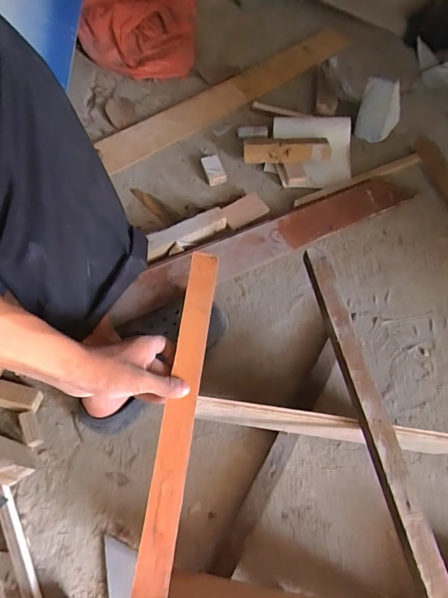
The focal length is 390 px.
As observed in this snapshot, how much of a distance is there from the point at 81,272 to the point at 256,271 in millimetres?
383

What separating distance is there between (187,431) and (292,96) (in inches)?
40.66

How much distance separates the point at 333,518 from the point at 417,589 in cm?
12.7

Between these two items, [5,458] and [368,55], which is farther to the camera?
[368,55]

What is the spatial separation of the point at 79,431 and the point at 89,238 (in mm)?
335

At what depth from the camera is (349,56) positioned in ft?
3.794

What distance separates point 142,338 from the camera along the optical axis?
442mm

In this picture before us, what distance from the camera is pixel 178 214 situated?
2.705 feet

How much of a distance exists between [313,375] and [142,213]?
48.1cm

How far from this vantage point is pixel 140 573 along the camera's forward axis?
1.213ft

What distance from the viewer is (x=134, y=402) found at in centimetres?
59.2

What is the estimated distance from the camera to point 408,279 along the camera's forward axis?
785mm

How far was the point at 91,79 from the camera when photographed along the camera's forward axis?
1.047 meters

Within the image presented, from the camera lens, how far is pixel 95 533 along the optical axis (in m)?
0.556

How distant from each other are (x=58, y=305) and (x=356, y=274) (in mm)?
563

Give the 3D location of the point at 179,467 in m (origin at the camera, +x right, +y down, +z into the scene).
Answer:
(-0.046, 0.174, 0.409)

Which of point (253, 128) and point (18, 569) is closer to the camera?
point (18, 569)

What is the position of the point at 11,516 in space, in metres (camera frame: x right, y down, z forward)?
(-0.299, 0.306, 0.556)

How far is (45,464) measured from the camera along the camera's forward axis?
60.3cm

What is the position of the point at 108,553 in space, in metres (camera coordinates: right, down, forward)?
(-0.159, 0.350, 0.542)

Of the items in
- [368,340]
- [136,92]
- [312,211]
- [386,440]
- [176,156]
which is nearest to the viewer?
[386,440]

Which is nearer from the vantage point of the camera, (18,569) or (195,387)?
(195,387)

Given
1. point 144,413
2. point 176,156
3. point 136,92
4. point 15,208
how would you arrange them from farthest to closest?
point 136,92
point 176,156
point 144,413
point 15,208
